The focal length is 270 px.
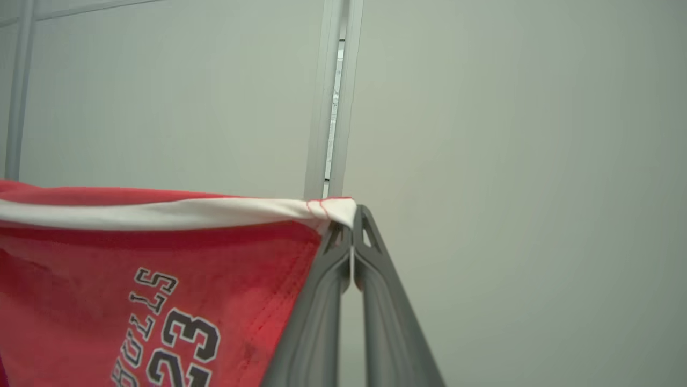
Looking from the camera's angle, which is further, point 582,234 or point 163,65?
point 163,65

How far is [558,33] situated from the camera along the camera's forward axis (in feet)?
1.398

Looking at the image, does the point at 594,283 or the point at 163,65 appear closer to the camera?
the point at 594,283

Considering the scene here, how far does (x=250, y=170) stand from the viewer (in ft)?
1.660

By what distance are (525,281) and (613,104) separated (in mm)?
321

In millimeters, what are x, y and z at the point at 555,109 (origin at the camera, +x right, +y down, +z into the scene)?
(347, -138, 430)

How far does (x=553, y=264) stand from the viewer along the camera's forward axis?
43.9 cm

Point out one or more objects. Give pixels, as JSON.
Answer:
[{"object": "garment", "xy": [134, 268]}]

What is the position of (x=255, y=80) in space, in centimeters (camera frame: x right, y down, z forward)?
(-17.2, -21.5, 50.3)

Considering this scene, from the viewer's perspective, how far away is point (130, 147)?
0.538m

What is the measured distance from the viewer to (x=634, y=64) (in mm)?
403

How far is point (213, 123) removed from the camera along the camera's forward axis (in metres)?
0.514

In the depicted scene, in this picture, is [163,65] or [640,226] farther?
[163,65]

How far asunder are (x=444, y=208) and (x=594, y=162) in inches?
9.81

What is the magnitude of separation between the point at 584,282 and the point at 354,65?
54.1 centimetres

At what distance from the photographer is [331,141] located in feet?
1.597

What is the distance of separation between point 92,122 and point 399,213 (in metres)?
0.676

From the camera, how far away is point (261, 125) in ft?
1.648
